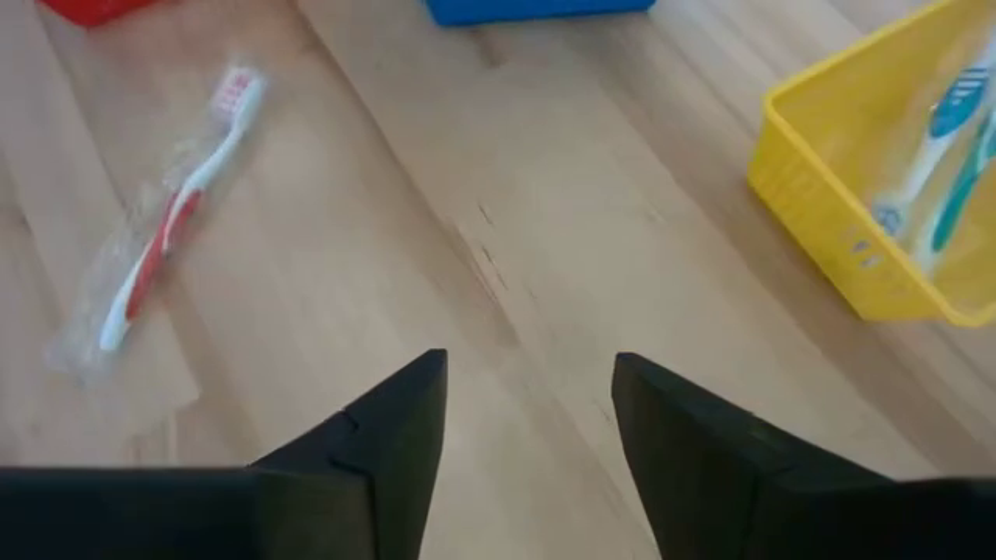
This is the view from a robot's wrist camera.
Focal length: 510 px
(1) Is the gripper located left or right of the yellow tray at pixel (841, 204) in the camera view?
Solution: left
(2) if the gripper shifts left, is it moving away from the red-and-white toothbrush at pixel (173, 209)?
Solution: Nope.
